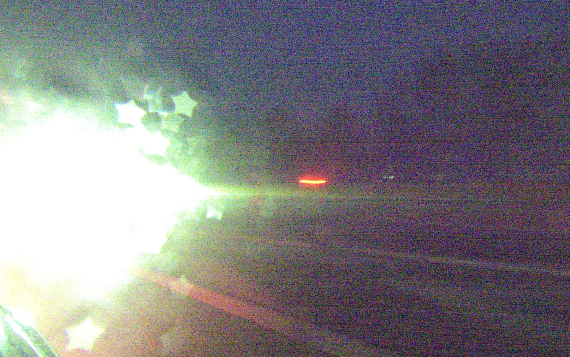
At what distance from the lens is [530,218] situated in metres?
9.05

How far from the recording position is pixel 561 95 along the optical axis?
128ft

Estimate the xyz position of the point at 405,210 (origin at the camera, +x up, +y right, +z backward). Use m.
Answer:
(-1.09, 4.20, -11.14)

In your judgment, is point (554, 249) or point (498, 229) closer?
point (554, 249)

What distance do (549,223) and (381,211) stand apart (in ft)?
15.3

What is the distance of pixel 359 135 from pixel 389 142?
21.9 meters

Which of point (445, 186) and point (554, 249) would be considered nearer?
point (554, 249)

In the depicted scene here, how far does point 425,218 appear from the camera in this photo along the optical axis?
933cm

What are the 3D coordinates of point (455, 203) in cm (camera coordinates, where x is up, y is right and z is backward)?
(-100, 708, -1327)

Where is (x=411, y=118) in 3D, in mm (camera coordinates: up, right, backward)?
(9328, 20061, -50314)

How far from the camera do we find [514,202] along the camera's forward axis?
498 inches

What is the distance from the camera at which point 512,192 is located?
14.8m

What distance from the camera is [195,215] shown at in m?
11.6

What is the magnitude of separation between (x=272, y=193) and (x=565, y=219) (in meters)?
15.3

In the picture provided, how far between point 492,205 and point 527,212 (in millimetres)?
2571

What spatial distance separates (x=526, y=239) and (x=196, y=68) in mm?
7660

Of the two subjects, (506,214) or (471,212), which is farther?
(471,212)

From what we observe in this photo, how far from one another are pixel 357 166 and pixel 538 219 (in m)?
42.3

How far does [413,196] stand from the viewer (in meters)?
16.7

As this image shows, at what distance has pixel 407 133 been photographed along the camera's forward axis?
52755 millimetres

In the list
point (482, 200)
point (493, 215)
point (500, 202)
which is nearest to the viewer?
point (493, 215)

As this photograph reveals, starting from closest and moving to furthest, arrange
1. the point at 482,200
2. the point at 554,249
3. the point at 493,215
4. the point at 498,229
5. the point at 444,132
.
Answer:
the point at 554,249, the point at 498,229, the point at 493,215, the point at 482,200, the point at 444,132

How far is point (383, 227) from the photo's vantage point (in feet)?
27.4
